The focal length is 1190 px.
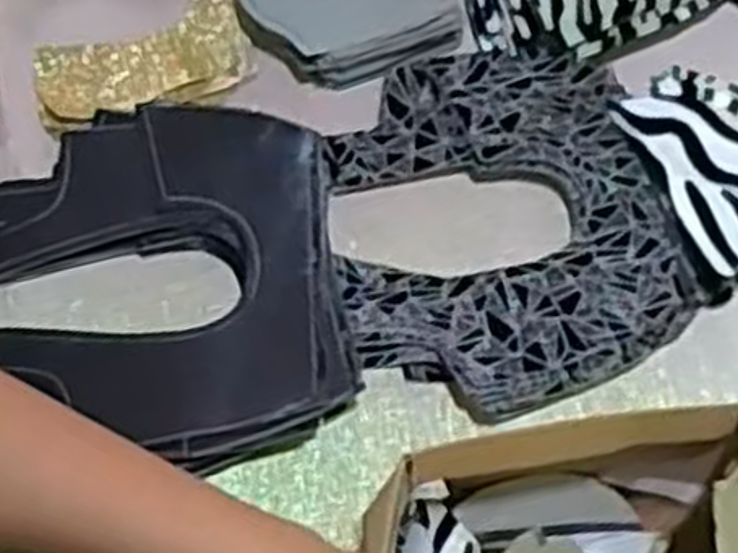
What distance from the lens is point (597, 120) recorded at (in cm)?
67.1

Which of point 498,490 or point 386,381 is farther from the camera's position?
point 386,381

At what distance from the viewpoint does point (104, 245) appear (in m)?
0.630

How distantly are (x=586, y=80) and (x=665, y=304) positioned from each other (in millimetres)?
136

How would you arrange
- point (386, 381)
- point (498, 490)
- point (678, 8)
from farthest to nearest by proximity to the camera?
point (678, 8) > point (386, 381) > point (498, 490)

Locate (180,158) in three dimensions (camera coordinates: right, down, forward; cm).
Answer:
(-10.0, -6.3, 63.4)

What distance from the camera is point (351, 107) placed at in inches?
26.88

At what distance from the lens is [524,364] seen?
0.613 meters

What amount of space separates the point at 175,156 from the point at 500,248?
0.616 ft

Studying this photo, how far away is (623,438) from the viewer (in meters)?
0.530

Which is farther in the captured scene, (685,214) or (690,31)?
(690,31)

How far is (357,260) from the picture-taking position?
0.653 metres

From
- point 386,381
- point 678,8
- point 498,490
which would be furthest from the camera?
point 678,8

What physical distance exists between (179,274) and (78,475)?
267 millimetres

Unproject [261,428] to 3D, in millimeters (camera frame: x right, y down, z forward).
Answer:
(-53, 75, 582)

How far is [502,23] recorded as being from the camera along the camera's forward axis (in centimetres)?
69.3

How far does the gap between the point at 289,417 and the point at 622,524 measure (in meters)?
0.170

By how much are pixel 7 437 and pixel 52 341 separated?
0.214 meters

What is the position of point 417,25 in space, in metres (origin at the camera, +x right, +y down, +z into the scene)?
(0.027, -0.141, 0.686)

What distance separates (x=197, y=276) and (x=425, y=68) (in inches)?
6.92

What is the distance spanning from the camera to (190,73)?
68.5cm

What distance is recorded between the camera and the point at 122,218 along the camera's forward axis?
0.624 meters
